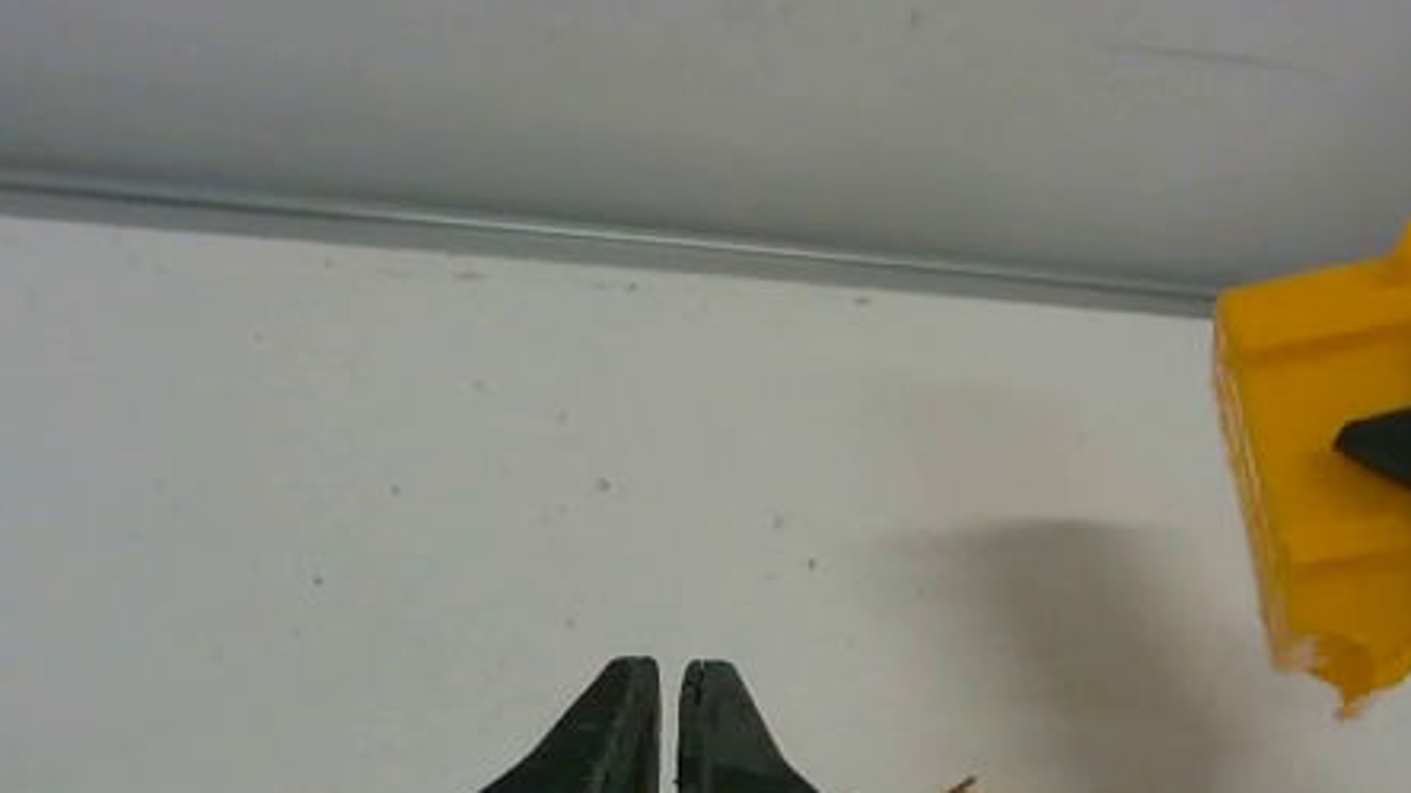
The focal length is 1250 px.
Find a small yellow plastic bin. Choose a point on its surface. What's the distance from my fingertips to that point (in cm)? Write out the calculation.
Where the fingertips would meet: pixel (666, 683), depth ≈ 14.9 cm
Small yellow plastic bin: pixel (1368, 568), depth ≈ 44.8 cm
Forward = object depth - fingertip depth = 44.8 - 14.9 = 29.9 cm
Right of the fingertips ≈ 24.2 cm
Down from the fingertips ≈ -0.8 cm
Total distance = sqrt(forward^2 + right^2 + down^2) = sqrt(29.9^2 + 24.2^2 + (-0.8)^2) = 38.5 cm
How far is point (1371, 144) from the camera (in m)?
0.797
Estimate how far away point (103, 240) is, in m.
0.581
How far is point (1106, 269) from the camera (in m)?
0.831
